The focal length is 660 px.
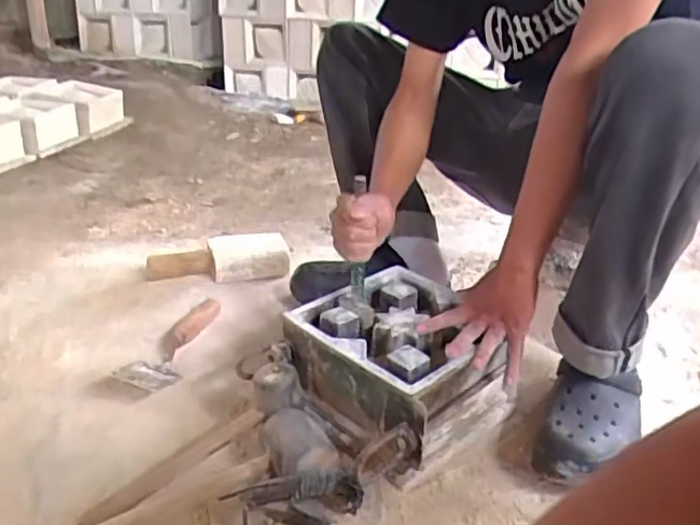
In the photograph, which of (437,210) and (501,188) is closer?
(501,188)

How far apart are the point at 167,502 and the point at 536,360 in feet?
1.94

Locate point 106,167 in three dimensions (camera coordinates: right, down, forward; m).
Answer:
(-0.616, -0.241, 1.666)

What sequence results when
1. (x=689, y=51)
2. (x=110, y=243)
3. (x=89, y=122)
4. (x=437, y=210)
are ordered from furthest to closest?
(x=89, y=122) > (x=437, y=210) > (x=110, y=243) > (x=689, y=51)

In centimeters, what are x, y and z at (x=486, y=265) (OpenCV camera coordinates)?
(27.9, 0.6, 135.0)

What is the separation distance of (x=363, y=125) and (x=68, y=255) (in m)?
0.59

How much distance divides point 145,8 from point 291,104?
1.950 feet

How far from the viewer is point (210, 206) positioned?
1518 mm

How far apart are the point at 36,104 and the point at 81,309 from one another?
96.9cm

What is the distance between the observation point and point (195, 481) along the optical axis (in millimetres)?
719

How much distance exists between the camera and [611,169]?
69.6 centimetres

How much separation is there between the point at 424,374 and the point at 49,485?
0.44 m

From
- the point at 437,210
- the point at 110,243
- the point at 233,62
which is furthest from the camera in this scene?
the point at 233,62

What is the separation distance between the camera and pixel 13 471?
753 mm

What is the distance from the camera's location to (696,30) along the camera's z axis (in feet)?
2.02

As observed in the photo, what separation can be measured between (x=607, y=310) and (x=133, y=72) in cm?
205.7

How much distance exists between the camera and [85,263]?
1172 mm

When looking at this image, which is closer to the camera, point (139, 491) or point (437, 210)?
point (139, 491)

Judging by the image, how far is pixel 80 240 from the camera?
4.201 ft

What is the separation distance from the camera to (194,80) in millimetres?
2400

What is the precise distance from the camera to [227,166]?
1.80 m

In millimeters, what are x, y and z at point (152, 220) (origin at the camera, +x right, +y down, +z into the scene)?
(-415, -89, 1388)

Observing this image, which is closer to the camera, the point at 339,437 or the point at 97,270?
the point at 339,437
